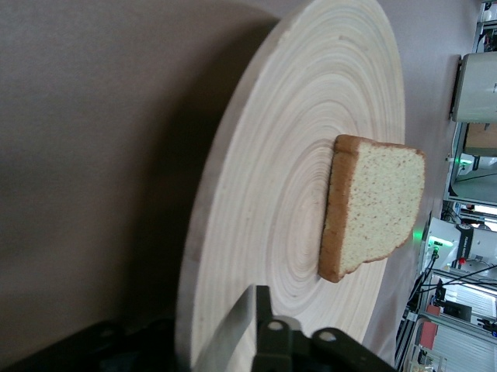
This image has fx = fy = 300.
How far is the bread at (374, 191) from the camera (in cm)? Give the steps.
Actual span ~ 10.0 cm
Opposite edges: (365, 262), (381, 142)
Span in pixels = sqrt((381 - 365)**2 + (262 - 142)**2) = 121 px
Depth = focal length * actual span / span in pixels = 300 * 10.0 / 121 = 24.8 cm
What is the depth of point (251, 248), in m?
0.14
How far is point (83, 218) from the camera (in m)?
0.10
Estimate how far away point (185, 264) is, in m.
0.09
